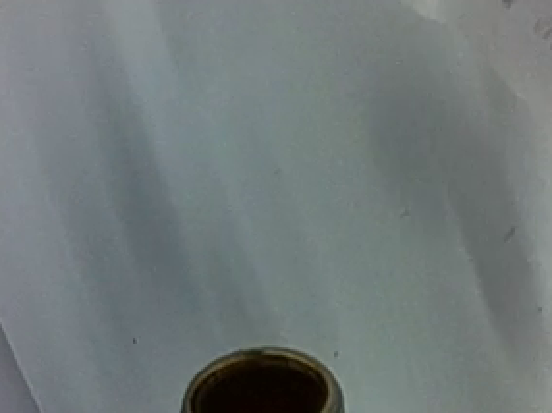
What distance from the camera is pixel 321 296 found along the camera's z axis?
25.3 centimetres

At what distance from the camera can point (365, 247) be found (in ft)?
0.742

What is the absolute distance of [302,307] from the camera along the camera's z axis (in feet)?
0.867

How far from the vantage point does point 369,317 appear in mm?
237

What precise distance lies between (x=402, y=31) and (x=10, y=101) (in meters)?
0.332

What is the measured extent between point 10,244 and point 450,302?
440mm

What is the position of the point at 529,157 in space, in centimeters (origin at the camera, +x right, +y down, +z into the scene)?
(6.7, -1.4, 16.9)

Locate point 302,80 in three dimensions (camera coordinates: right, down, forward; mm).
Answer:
(9, -43, 223)

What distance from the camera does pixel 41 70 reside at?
38.0 cm

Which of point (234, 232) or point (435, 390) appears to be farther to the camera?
point (234, 232)

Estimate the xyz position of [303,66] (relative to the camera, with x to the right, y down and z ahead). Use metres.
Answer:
(0.009, -0.047, 0.220)

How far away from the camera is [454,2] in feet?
0.489

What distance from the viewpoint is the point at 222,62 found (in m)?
0.251

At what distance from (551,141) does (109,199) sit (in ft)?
0.853

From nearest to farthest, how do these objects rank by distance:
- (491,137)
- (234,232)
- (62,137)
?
(491,137) < (234,232) < (62,137)

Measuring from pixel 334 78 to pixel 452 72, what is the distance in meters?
0.045

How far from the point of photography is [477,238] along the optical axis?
190mm

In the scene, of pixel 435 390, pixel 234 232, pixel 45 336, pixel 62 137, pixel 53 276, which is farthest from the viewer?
pixel 45 336

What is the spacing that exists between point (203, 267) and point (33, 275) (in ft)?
0.877

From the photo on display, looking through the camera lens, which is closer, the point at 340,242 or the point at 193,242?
the point at 340,242

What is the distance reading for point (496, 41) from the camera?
0.481 feet

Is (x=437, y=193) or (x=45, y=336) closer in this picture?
(x=437, y=193)

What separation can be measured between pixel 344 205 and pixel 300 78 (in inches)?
1.82
